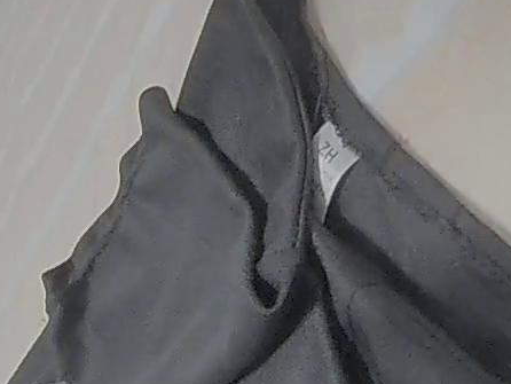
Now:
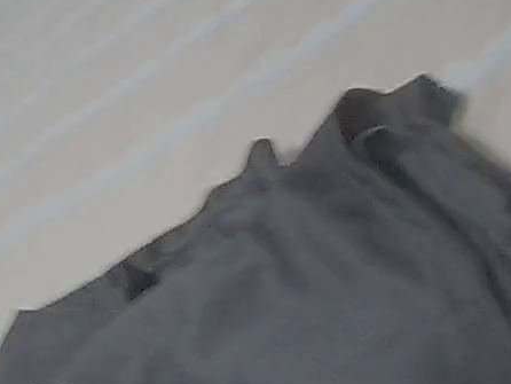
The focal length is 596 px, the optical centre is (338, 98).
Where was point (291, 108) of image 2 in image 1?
[179, 48]
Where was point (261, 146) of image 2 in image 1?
[150, 96]
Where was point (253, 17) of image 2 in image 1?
out of view
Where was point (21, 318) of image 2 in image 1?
[28, 353]
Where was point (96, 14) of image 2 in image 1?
[32, 50]
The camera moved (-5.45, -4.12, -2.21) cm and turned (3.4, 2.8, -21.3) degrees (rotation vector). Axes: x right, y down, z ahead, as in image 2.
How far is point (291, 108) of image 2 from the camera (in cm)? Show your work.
Match in image 1: (179, 48)
Lens distortion: small
Corrected for the turn = (179, 48) rotated by (-3.4, -2.8, 21.3) degrees = (172, 22)
Shift in x = 172 - 291 = -119 px
Pixels from centre = 172 - 338 = -166 px
Depth = (focal length * move right - pixels from centre * move ahead) / shift = (596 * (-5.45) - (-166) * (-2.21)) / (-119) = (-3248.2 - 366.86) / (-119) = -3615.06 / (-119) = 30.4 cm
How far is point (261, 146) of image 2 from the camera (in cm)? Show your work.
Match in image 1: (150, 96)
Lens distortion: small
Corrected for the turn = (150, 96) rotated by (-3.4, -2.8, 21.3) degrees = (126, 56)
Shift in x = 126 - 261 = -135 px
Pixels from centre = 126 - 338 = -212 px
Depth = (focal length * move right - pixels from centre * move ahead) / shift = (596 * (-5.45) - (-212) * (-2.21)) / (-135) = (-3248.2 - 468.52) / (-135) = -3716.72 / (-135) = 27.5 cm
